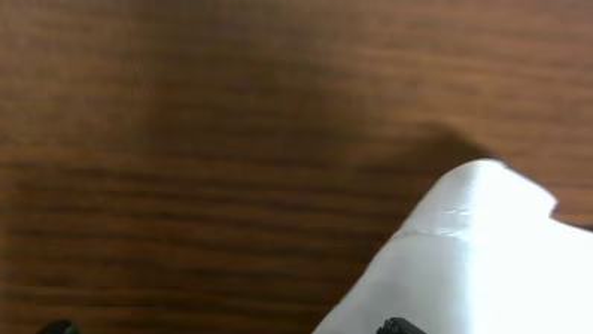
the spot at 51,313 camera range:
0.10 meters.
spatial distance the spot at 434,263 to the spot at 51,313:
0.09 meters.
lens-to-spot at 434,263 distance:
0.13 meters.
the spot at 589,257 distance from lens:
0.14 meters.
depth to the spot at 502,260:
0.13 meters.
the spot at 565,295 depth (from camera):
0.14 meters.
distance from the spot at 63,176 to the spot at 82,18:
0.04 meters.
